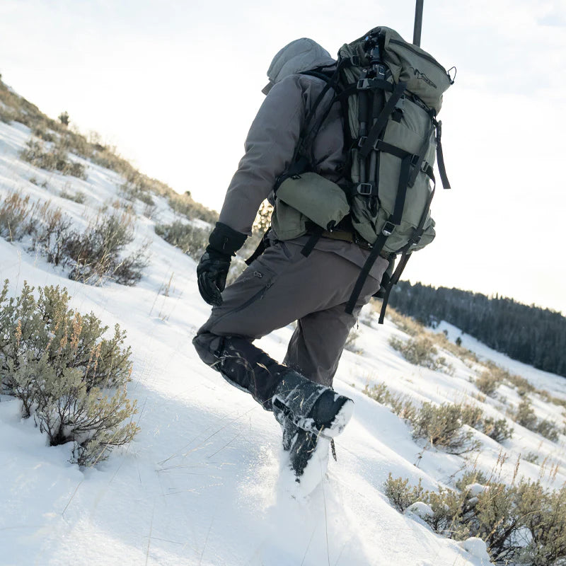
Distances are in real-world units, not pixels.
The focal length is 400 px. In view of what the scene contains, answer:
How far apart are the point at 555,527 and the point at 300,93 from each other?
2.89 metres

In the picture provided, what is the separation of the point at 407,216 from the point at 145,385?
1.51 meters

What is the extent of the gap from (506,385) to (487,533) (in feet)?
45.8

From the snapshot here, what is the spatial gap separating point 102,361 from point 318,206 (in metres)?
1.17

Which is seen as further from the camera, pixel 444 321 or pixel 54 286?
pixel 444 321

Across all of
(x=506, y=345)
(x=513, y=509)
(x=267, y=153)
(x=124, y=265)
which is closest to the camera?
(x=267, y=153)

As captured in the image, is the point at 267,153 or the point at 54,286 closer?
the point at 267,153

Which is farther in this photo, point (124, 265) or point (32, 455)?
point (124, 265)

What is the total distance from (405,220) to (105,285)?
3022 mm

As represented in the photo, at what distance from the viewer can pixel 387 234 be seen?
5.64 ft

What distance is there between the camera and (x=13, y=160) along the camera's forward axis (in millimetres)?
5840

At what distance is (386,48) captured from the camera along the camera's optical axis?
70.7 inches

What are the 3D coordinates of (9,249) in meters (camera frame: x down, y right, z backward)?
(-0.26, -2.11, -3.09)

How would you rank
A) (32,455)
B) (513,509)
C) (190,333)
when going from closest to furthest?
(32,455) < (513,509) < (190,333)

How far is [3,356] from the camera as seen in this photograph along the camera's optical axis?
61.0 inches

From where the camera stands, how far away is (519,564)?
2416mm

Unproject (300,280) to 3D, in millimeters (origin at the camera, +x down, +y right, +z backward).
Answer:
(-11, 75, -1740)

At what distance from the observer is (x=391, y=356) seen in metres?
8.27

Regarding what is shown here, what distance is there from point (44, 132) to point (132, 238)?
6778 mm

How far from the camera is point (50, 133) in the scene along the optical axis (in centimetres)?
1027

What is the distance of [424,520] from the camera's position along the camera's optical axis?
238 cm

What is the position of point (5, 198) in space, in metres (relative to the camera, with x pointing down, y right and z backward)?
(-0.82, -2.68, -3.87)

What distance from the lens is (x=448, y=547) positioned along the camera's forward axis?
82.0 inches
